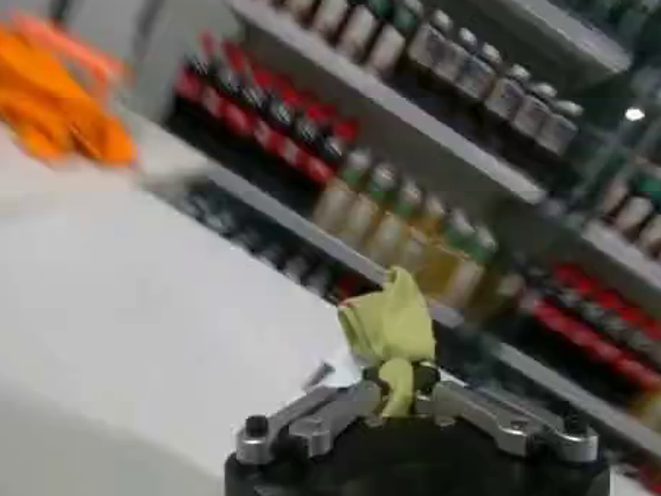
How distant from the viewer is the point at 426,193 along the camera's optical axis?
1.227 m

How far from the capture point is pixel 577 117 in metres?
1.086

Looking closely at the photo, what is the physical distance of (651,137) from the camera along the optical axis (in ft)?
3.047

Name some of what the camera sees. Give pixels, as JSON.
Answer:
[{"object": "T-shirt", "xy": [388, 324]}]

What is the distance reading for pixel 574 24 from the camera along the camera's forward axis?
3.355 ft

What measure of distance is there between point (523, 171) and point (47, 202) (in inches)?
38.10

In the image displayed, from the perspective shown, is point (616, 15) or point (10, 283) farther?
point (616, 15)

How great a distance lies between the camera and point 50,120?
0.616 m

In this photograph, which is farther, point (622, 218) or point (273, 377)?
point (622, 218)

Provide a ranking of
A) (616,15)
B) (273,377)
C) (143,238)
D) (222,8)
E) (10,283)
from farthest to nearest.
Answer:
1. (222,8)
2. (616,15)
3. (143,238)
4. (273,377)
5. (10,283)

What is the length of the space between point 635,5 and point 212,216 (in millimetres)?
1104

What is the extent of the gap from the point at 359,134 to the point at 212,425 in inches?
43.91

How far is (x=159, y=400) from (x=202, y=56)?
95.3cm

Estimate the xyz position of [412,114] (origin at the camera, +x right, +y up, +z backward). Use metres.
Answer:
(0.184, 0.298, -1.071)

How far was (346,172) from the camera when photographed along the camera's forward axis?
113.1cm

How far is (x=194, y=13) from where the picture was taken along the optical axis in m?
1.431

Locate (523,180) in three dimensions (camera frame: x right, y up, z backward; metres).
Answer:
(0.441, 0.155, -1.069)

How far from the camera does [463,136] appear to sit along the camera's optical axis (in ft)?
3.612
